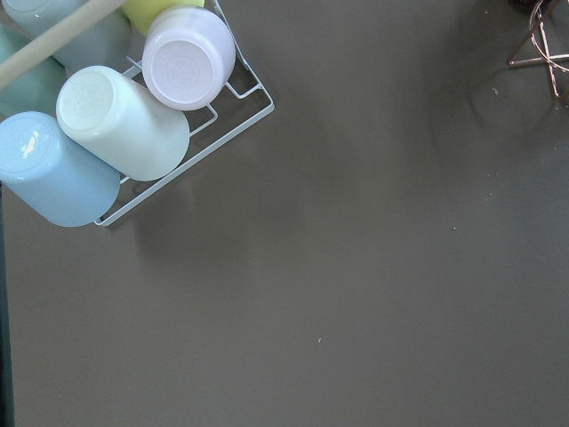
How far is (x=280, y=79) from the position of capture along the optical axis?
0.445m

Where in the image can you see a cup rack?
(188, 164)

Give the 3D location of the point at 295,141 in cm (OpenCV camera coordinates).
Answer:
(1.1, -7.8, 43.5)

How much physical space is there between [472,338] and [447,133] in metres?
0.201

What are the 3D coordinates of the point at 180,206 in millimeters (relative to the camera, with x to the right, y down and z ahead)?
(-112, -10, 440)

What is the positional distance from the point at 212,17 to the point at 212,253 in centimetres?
22.3

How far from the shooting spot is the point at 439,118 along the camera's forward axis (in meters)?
0.420

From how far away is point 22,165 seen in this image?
0.287 metres

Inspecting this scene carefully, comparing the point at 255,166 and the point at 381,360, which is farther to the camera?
the point at 255,166

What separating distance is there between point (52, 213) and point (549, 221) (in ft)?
1.455

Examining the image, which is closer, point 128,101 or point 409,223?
point 128,101

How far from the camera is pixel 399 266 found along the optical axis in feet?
1.334

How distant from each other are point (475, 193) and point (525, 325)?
0.132 m

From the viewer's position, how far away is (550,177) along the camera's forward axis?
0.401 meters

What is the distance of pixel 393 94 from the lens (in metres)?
0.429

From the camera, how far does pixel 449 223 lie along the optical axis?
406mm

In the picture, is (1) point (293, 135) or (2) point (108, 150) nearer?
(2) point (108, 150)

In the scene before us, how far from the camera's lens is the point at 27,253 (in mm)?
453
